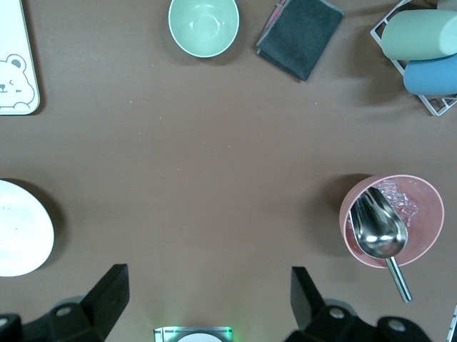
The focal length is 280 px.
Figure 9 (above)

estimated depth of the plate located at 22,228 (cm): 60.1
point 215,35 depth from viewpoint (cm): 51.5
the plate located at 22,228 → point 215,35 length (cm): 58.0
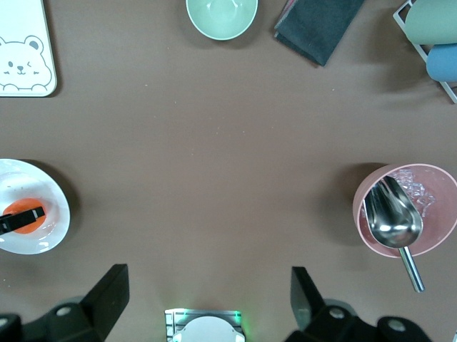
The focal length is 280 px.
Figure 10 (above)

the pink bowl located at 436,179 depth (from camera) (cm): 53.9
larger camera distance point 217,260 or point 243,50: point 217,260
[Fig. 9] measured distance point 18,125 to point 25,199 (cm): 15.4
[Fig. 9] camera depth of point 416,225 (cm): 58.4
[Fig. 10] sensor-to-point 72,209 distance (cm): 62.9
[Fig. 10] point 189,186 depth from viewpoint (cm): 61.2
